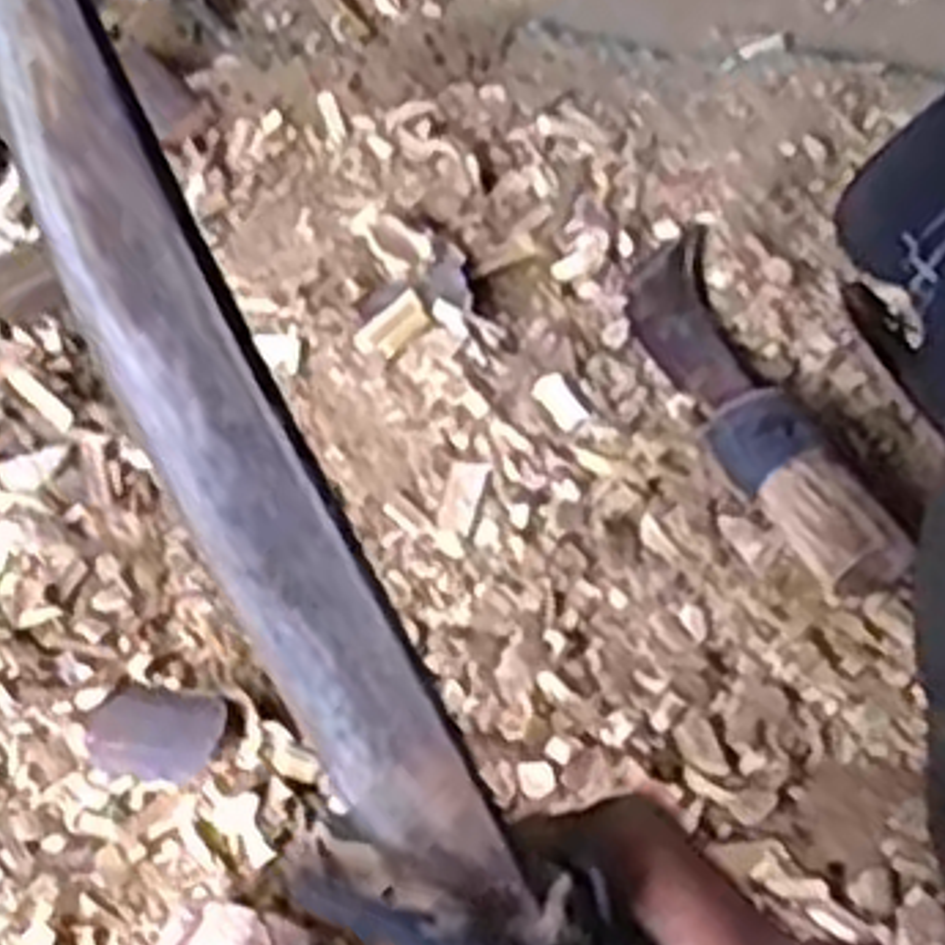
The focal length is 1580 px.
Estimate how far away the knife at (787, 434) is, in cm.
80.3
